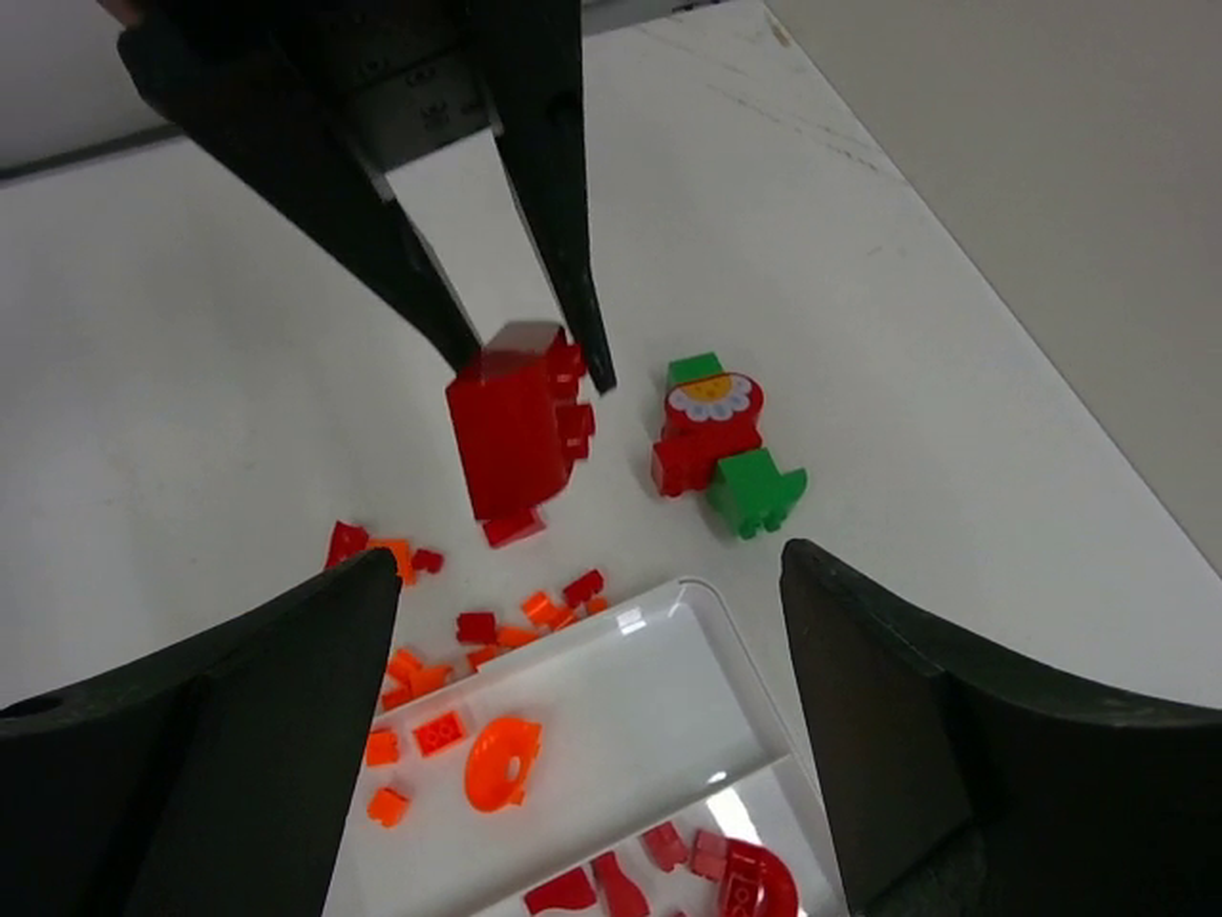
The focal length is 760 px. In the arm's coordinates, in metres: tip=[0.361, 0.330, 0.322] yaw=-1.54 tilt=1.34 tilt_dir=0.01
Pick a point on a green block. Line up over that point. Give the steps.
Green block: at (749, 491)
Spot straight below the gripper: (550, 742)
Offset right in the picture ≈ 0.107 m
Offset up in the picture ≈ 0.130 m
Picture right, in the arm's axes = (cos(yaw), sin(yaw)) = (cos(-1.54), sin(-1.54)) = (0.031, -1.000)
Picture up, in the arm's axes = (-sin(yaw), cos(yaw)) = (1.000, 0.031)
Move = offset right · picture right + offset up · picture up = 0.107 · (0.031, -1.000) + 0.130 · (1.000, 0.031) = (0.133, -0.103) m
Target = tip + move = (0.361, 0.330) + (0.133, -0.103) = (0.494, 0.227) m
Length of the move = √(0.133² + (-0.103)²) = 0.168 m
Already lined up (within 0.02 m)? 0.168 ≥ 0.02, so no
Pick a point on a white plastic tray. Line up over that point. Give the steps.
White plastic tray: at (646, 696)
Spot straight below the gripper: (550, 742)
Offset right in the picture ≈ 0.053 m
Offset up in the picture ≈ 0.024 m
Picture right, in the arm's axes = (cos(yaw), sin(yaw)) = (cos(-1.54), sin(-1.54)) = (0.031, -1.000)
Picture up, in the arm's axes = (-sin(yaw), cos(yaw)) = (1.000, 0.031)
Move = offset right · picture right + offset up · picture up = 0.053 · (0.031, -1.000) + 0.024 · (1.000, 0.031) = (0.026, -0.052) m
Target = tip + move = (0.361, 0.330) + (0.026, -0.052) = (0.387, 0.278) m
Length of the move = √(0.026² + (-0.052)²) = 0.058 m
Already lined up (within 0.02 m)? 0.058 ≥ 0.02, so no
